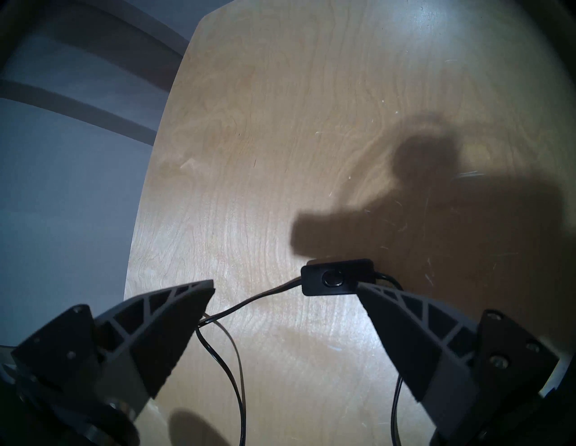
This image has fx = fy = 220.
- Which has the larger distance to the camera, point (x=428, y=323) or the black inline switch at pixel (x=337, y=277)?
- The black inline switch at pixel (x=337, y=277)
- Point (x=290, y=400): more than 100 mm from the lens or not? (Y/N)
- Y
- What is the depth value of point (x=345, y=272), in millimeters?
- Approximately 166 mm
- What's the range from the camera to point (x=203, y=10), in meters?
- Approximately 1.382 m
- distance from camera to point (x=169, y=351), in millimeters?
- Approximately 72 mm
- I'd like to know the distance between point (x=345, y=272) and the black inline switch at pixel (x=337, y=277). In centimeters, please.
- Approximately 0.7 cm
